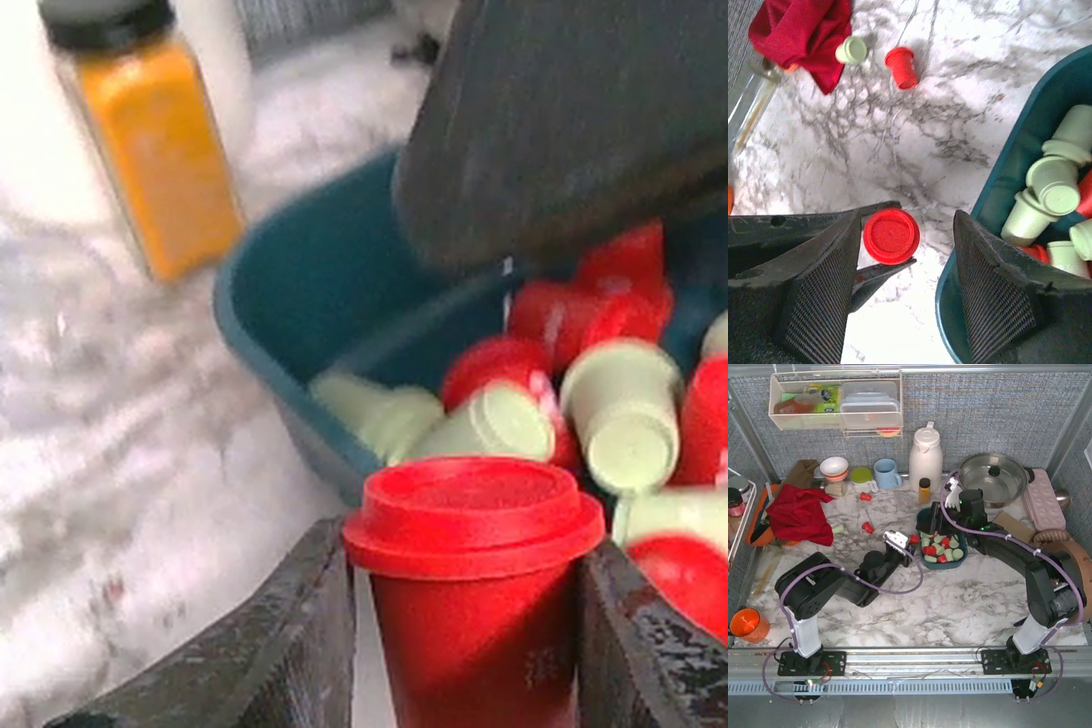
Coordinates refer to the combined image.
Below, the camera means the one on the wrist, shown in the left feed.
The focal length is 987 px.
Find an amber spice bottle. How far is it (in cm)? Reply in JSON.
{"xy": [144, 114], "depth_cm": 33.5}
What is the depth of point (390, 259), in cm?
33.5
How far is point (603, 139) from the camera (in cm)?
10.6
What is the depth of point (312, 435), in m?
0.245
